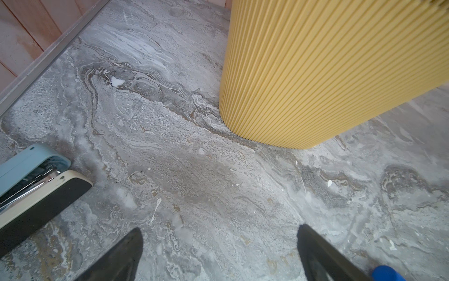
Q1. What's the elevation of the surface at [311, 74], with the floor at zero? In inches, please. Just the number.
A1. 5.6

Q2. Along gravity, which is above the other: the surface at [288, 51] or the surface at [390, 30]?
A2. surface at [390, 30]

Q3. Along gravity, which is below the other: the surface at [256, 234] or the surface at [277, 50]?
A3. surface at [256, 234]

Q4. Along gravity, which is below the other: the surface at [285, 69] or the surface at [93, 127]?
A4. surface at [93, 127]

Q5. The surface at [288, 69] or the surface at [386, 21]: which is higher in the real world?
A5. surface at [386, 21]

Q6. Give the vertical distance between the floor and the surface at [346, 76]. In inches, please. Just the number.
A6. 5.9

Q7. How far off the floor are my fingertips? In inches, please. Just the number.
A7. 4.7

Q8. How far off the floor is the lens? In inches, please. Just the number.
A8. 8.9

